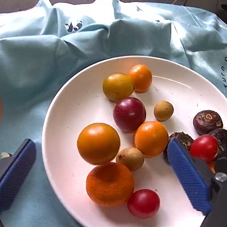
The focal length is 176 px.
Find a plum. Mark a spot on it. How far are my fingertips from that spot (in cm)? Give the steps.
Where the fingertips would meet: at (100, 137), depth ≈ 13.1 cm
Plum: at (129, 114), depth ≈ 19.1 cm
Ahead = object depth − fingertip depth = 19.1 − 13.1 = 6.0 cm
Right of the fingertips ≈ 3.1 cm
Down from the fingertips ≈ -0.9 cm
Distance = √(ahead² + right² + down²) = √(6.0² + 3.1² + (-0.9)²) = 6.8 cm
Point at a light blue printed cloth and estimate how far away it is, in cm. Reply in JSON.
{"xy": [10, 64], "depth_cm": 21.8}
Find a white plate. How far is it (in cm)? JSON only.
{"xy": [201, 93], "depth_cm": 24.3}
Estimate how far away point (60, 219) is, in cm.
13.8
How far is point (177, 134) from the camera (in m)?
0.185
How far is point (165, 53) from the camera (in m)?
0.295
